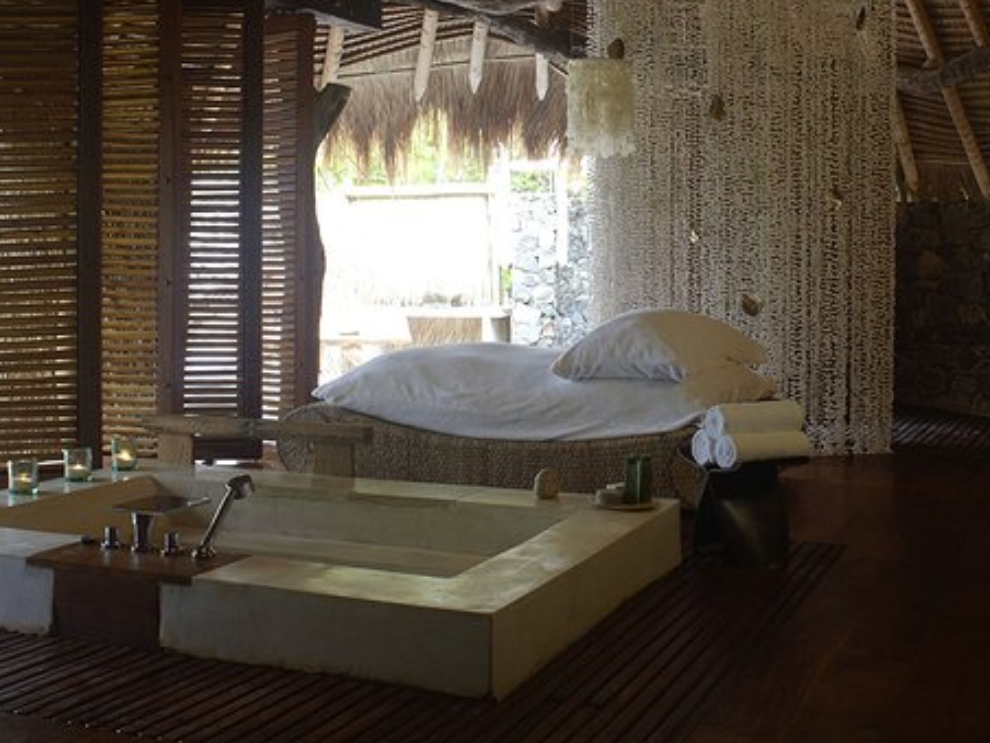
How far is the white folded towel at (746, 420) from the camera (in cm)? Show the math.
Opposite edges: (701, 421), (804, 414)
True size ≈ 32.9 cm
Size in pixels = √((804 - 701)² + (421 - 414)²) = 103 px
Focal length ≈ 1340 px
Distance = focal length × true size / size in pixels = 1340 × 32.9 / 103 = 428.0 cm
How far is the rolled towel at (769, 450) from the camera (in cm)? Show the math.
Opposite edges: (712, 453), (812, 443)
True size ≈ 30.7 cm
Size in pixels = √((812 - 712)² + (453 - 443)²) = 100 px
Distance = focal length × true size / size in pixels = 1340 × 30.7 / 100 = 411.4 cm
